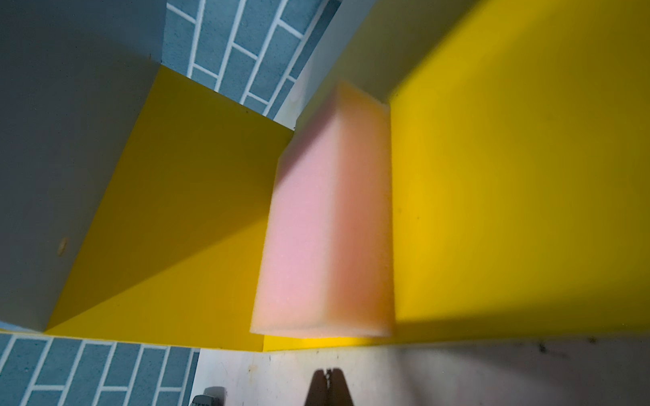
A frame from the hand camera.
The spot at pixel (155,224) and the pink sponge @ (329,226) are 14.6 cm apart.
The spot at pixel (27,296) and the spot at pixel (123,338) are 5.5 cm apart.
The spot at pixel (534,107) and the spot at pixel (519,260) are 3.9 cm apart.
